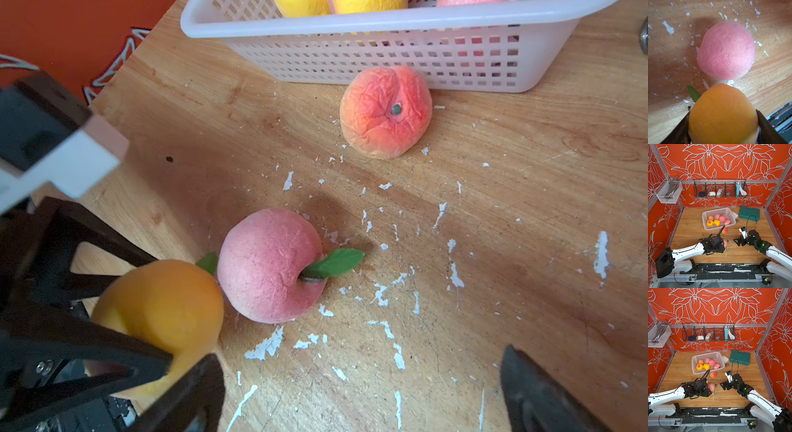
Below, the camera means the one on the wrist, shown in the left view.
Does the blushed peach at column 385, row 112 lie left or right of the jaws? right
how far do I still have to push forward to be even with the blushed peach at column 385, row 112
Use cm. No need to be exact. 16
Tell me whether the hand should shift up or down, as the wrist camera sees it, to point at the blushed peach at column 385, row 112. up
